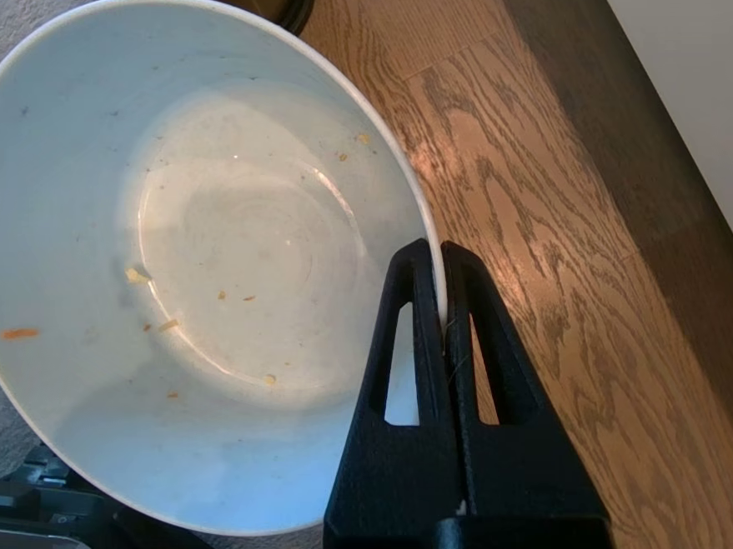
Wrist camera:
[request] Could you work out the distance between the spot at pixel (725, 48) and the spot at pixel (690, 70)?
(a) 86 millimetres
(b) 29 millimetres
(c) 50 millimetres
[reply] c
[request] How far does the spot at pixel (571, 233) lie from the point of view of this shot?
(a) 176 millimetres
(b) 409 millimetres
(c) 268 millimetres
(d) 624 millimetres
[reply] d
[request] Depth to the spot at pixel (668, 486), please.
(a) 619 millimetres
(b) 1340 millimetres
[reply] a
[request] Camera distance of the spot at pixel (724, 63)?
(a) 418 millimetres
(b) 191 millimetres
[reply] a
